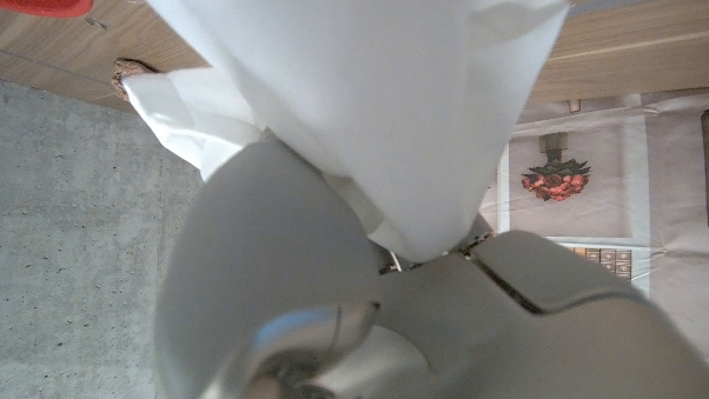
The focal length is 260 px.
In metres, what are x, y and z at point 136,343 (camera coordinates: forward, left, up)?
(0.798, 0.691, -0.418)

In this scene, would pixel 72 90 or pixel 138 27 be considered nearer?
pixel 138 27

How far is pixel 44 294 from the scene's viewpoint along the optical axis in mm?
639

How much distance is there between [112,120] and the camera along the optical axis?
73.7cm

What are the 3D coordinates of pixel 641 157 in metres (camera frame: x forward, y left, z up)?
(0.428, -0.454, 0.061)

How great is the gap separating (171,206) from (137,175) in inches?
5.01

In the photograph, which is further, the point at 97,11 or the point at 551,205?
the point at 551,205

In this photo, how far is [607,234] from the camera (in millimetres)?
443

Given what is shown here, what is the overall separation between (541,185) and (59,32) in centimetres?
78.7

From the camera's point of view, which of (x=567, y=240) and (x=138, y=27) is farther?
(x=567, y=240)

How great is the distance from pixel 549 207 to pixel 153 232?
106.4cm

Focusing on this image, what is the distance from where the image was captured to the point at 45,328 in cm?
64.2

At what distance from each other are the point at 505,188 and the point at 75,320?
111.6 cm

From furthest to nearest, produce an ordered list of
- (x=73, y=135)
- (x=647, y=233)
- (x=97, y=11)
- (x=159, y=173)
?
(x=159, y=173), (x=73, y=135), (x=647, y=233), (x=97, y=11)

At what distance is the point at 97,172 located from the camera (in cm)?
71.3

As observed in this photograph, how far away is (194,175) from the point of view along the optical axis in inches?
36.53

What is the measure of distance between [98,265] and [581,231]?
115.4cm

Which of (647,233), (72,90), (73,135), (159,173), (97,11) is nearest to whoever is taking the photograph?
(97,11)

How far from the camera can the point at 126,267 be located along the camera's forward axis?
0.77m

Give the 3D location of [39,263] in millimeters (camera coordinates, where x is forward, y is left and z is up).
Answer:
(630, 785, -146)

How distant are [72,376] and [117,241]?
342 millimetres

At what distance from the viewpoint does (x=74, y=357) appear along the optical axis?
2.249 feet

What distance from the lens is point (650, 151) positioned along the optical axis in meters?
0.42
